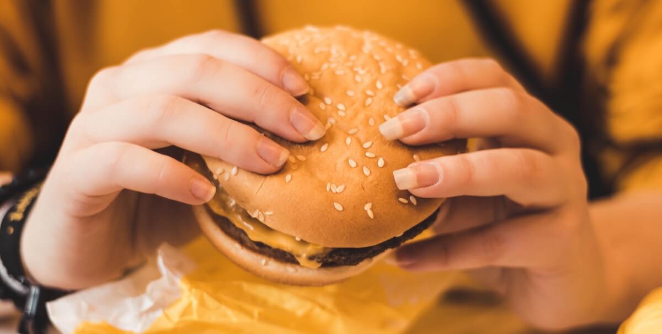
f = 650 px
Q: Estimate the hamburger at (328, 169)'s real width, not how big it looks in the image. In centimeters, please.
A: 10.2 centimeters
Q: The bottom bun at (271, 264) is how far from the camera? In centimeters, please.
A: 26.3 centimeters
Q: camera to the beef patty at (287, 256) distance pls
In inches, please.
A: 10.2 inches
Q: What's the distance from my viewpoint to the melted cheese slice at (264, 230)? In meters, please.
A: 0.253 meters
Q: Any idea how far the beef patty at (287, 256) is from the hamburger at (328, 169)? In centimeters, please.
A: 4.3 centimeters
